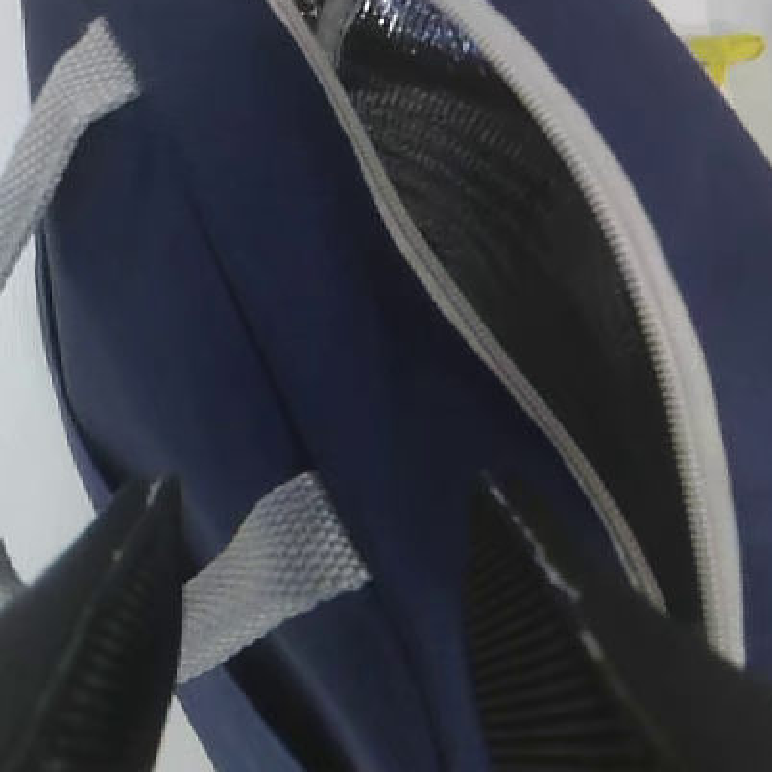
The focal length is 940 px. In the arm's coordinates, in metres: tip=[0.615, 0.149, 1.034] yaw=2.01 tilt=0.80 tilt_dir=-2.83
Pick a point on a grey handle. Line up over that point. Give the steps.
Grey handle: pixel (267, 565)
Spot straight below the gripper: (297, 605)
Offset right in the picture: about -0.005 m
Offset up in the picture: about 0.007 m
Picture right, in the arm's axes = (cos(yaw), sin(yaw)) = (cos(2.01), sin(2.01)) = (-0.425, 0.905)
Picture up, in the arm's axes = (-sin(yaw), cos(yaw)) = (-0.905, -0.425)
Move = offset right * picture right + offset up * picture up = -0.005 * (-0.425, 0.905) + 0.007 * (-0.905, -0.425) = (-0.004, -0.007) m
Target = tip + move = (0.615, 0.149) + (-0.004, -0.007) = (0.611, 0.142) m
Length of the move = sqrt((-0.004)^2 + (-0.007)^2) = 0.008 m
Lined up already (within 0.02 m)? 0.008 < 0.02, so yes
